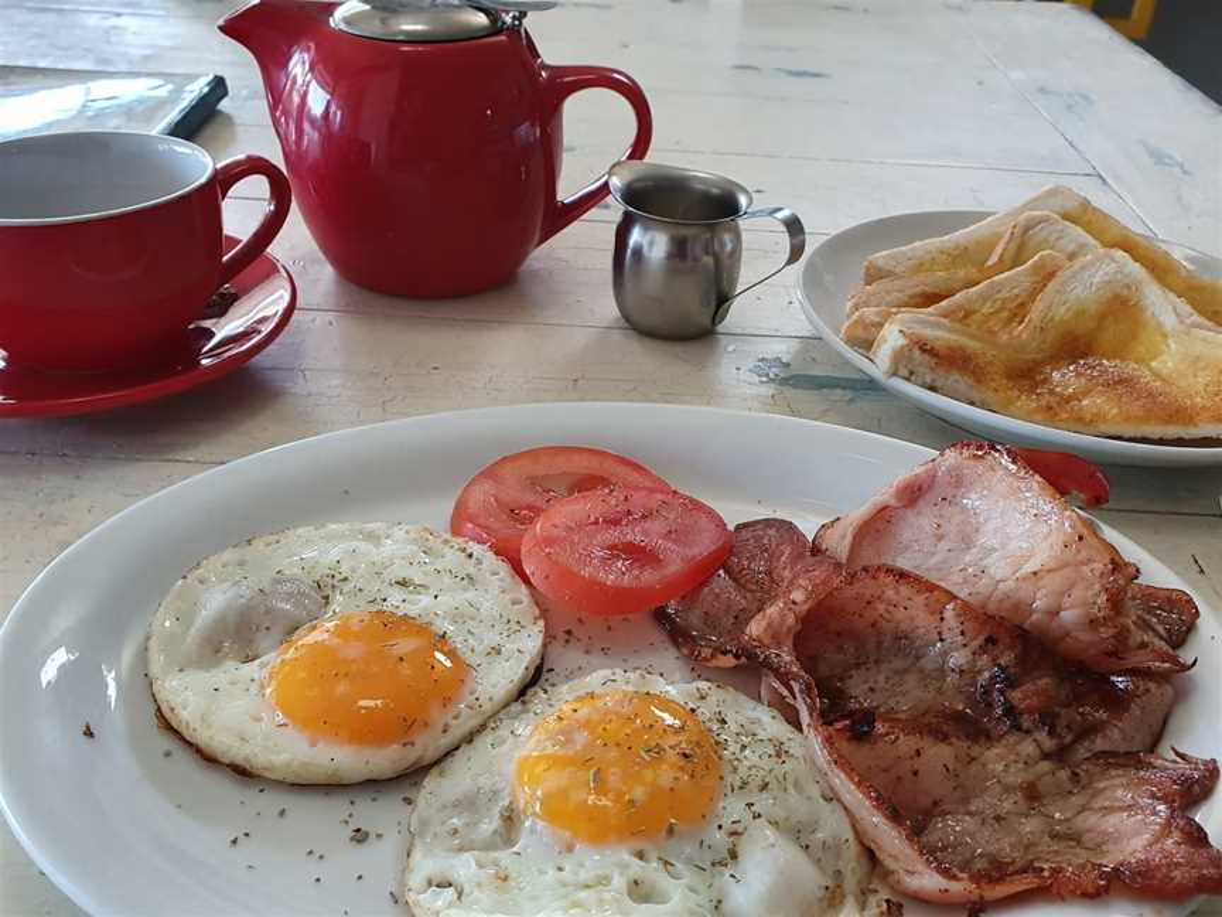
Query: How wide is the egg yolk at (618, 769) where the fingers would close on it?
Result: 1.8 in or so.
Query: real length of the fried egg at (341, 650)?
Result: Maybe 3.7 in.
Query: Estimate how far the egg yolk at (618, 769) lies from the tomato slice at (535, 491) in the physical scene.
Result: About 4.2 in.
